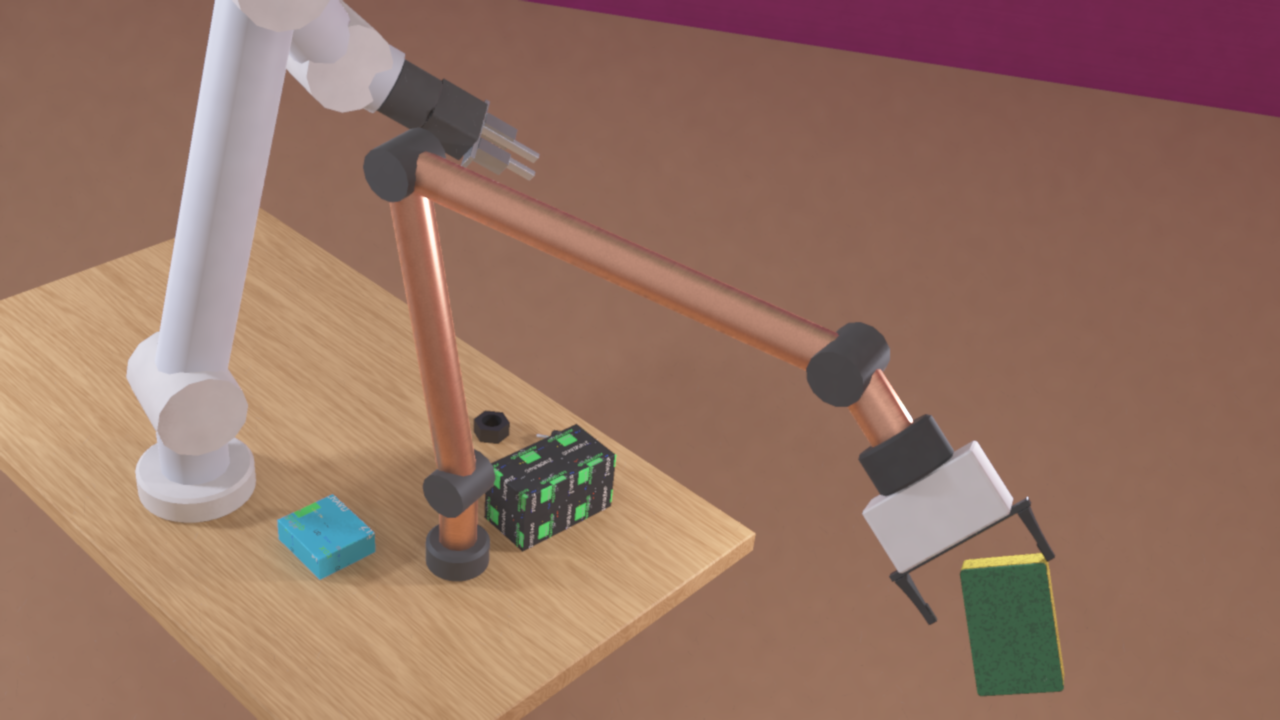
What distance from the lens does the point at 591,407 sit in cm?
286.1

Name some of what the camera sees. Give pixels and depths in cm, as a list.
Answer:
- nut (491,427): 172.5 cm
- sponge (1012,625): 117.1 cm

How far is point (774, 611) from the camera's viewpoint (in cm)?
243.7

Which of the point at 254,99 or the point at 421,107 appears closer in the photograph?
the point at 254,99

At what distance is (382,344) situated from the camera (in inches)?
74.05

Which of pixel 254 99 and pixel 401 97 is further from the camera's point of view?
pixel 401 97

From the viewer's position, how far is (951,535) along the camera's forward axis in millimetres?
1169

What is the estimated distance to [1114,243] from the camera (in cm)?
362.3

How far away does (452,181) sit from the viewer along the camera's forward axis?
50.68 inches

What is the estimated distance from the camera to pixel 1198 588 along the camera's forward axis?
258.2cm

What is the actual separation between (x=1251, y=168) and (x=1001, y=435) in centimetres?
168.3

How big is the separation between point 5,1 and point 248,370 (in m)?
2.993

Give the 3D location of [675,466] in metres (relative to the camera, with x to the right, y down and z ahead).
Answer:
(0.068, 0.204, 2.733)

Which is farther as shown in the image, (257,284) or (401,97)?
(257,284)

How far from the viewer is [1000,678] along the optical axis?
1.178 metres

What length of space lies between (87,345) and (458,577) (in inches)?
25.26

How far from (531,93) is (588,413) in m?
1.488

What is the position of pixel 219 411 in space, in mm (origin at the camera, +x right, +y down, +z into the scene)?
(-447, 55, 1515)
